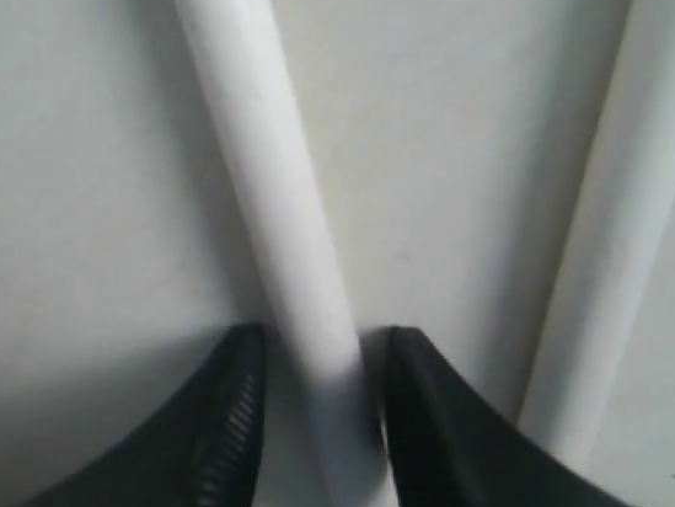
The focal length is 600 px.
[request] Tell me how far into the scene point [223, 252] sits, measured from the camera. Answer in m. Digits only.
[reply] 0.111
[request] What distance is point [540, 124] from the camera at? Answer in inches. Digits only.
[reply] 3.9
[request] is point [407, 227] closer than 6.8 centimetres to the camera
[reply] no
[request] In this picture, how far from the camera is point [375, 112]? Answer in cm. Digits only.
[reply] 9.9
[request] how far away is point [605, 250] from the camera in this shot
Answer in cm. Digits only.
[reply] 10.7
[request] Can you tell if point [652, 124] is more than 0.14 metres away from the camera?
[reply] no
